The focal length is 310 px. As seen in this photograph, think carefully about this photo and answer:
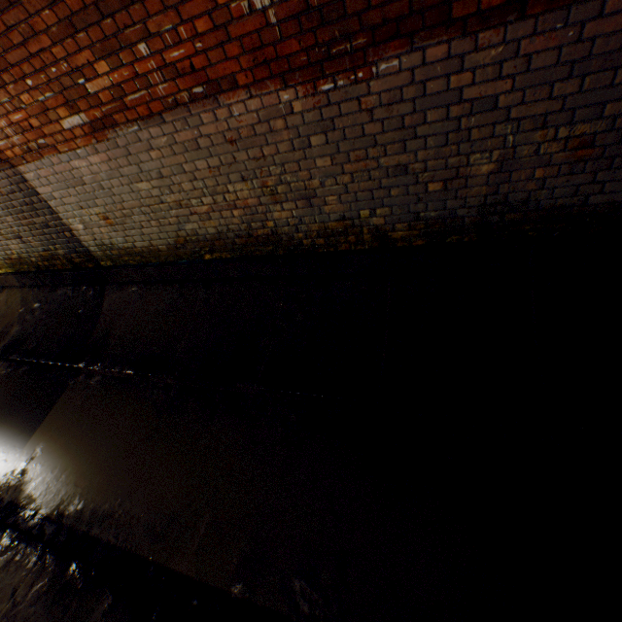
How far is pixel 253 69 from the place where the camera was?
7.85 feet

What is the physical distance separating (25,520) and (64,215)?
3630 mm

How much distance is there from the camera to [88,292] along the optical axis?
16.7ft

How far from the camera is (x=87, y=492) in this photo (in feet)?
9.86

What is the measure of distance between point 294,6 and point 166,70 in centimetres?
119

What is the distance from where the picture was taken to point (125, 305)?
4.68 meters

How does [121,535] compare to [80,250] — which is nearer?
[121,535]

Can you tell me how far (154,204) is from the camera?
370 centimetres

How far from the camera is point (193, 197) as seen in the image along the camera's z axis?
3.47 m

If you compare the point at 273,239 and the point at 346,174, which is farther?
the point at 273,239

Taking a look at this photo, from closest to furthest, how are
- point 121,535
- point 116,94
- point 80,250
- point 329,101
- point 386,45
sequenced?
point 386,45 → point 329,101 → point 121,535 → point 116,94 → point 80,250

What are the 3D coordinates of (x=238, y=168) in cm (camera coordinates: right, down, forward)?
(-71, -140, 306)

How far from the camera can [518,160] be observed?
93.7 inches

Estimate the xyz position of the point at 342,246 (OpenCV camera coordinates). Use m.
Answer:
(0.35, -0.71, 3.41)

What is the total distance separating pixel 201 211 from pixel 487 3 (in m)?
2.96

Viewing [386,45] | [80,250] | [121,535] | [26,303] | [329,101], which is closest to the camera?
[386,45]

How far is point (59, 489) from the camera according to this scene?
3.11 m

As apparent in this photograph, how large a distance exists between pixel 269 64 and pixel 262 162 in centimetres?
77

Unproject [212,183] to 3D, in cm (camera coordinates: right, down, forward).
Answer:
(-104, -134, 326)

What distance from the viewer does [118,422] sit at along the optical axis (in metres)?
3.53

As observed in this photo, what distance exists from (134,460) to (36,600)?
1074 millimetres

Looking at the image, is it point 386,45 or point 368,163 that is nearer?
point 386,45

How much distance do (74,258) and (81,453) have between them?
3.18 meters
